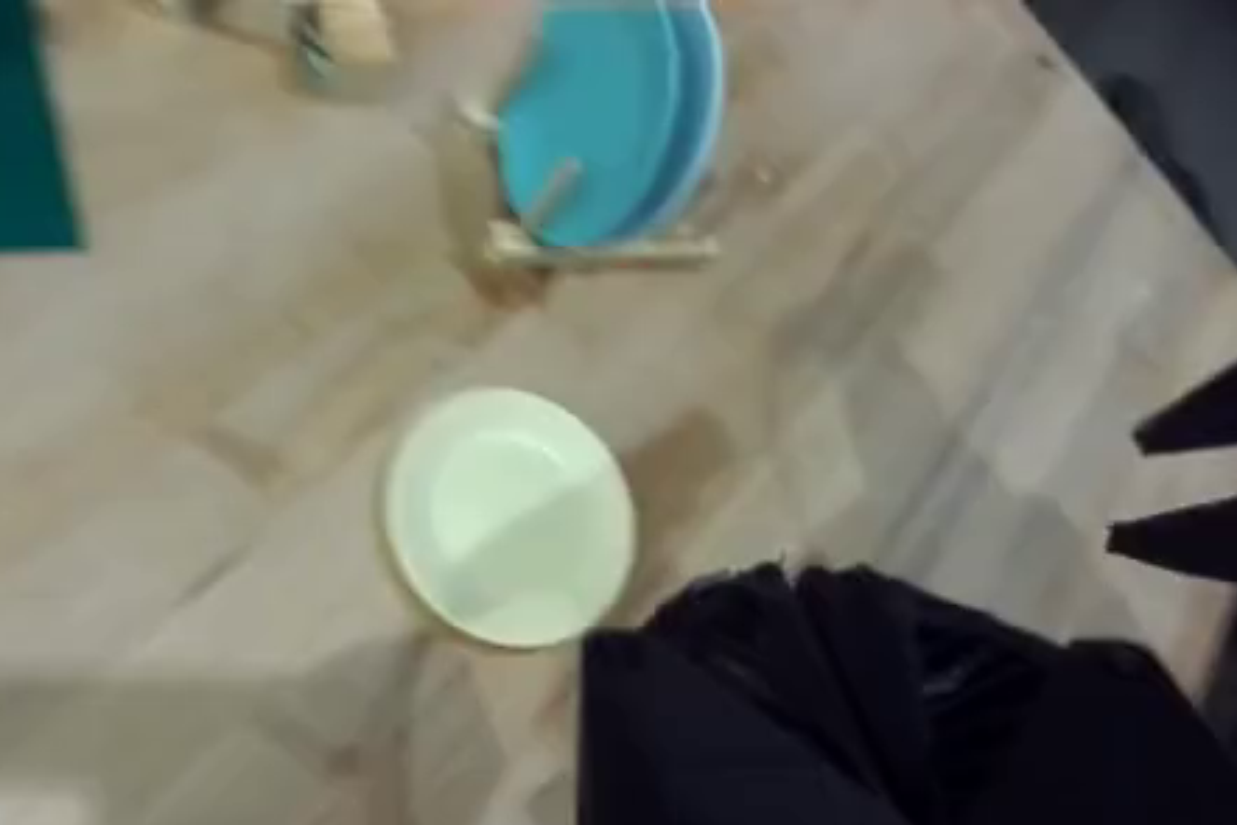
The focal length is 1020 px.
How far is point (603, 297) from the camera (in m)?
0.502
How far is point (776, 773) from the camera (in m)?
0.138
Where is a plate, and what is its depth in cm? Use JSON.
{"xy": [505, 488], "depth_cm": 43.9}
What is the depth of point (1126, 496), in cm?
64.8
